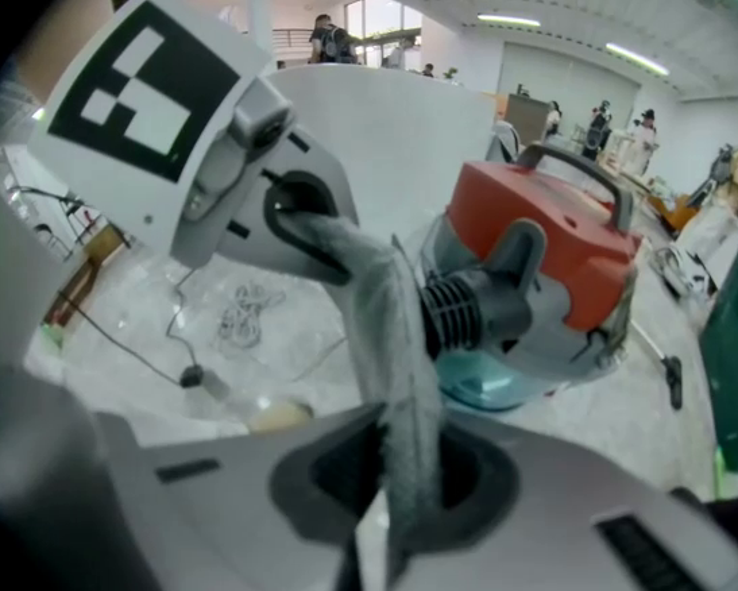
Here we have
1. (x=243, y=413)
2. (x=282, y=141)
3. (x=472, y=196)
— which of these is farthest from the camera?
(x=243, y=413)

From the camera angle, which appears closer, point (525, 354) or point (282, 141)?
point (282, 141)

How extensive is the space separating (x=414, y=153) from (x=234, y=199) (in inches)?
25.82

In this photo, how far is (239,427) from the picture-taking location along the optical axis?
1.363 ft

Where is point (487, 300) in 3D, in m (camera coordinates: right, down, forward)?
(0.073, 0.002, 0.112)

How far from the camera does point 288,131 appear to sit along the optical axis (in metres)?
0.100

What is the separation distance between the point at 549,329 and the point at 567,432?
1.579 feet

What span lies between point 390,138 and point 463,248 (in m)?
0.470

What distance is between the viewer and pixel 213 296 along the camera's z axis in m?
0.707

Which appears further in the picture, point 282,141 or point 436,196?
point 436,196

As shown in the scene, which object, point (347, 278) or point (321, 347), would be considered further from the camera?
point (321, 347)

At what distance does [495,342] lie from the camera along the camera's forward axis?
0.389 feet

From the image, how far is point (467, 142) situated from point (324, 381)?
1.203 m

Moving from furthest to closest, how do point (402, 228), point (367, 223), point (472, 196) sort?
point (402, 228), point (367, 223), point (472, 196)

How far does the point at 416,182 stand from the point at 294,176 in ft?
2.203

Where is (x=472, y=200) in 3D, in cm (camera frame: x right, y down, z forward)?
(8.9, -8.6, 15.6)

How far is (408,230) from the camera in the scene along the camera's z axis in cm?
78.3

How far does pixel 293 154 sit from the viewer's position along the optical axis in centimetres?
10.8

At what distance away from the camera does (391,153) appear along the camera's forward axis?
19.51 inches

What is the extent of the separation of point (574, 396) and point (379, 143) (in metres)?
0.837

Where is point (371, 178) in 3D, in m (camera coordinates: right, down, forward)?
(0.001, -0.309, 0.501)

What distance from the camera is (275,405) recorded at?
41.0 cm

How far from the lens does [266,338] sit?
1.878 feet
